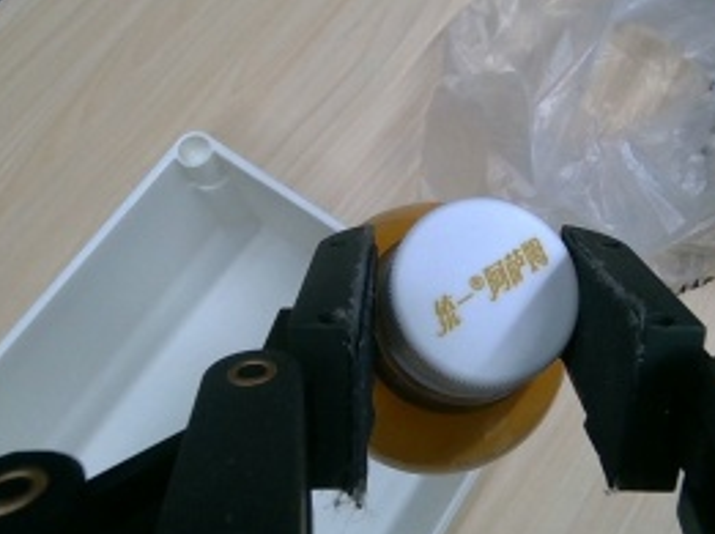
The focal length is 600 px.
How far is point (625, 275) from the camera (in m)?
0.086
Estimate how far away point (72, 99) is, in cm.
38.8
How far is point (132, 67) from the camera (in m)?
0.395
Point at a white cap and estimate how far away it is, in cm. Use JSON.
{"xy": [483, 280], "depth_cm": 8.9}
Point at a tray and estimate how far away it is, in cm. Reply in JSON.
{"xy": [162, 299], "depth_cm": 34.2}
